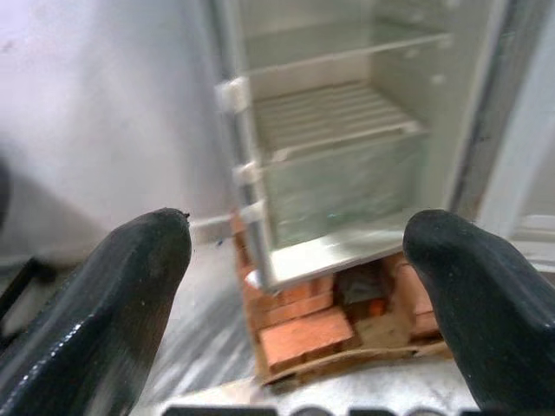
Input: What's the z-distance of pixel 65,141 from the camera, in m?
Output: Approximately 0.884 meters
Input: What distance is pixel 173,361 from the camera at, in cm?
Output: Approximately 86.4 centimeters
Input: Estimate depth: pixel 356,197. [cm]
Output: Approximately 79.1 centimeters
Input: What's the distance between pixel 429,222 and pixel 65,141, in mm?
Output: Approximately 996 millimeters
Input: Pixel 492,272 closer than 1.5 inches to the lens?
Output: Nope
